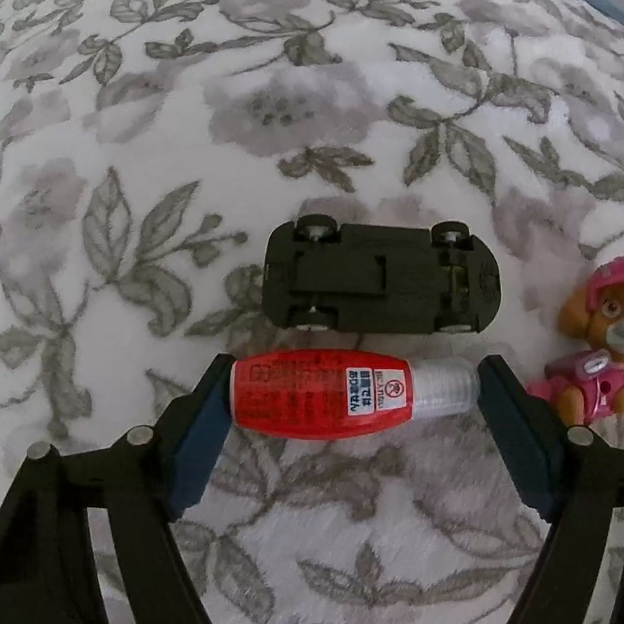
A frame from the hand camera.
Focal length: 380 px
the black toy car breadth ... 0.03m
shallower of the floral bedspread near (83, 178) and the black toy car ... the black toy car
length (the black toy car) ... 0.08m
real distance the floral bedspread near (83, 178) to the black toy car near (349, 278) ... 0.14m
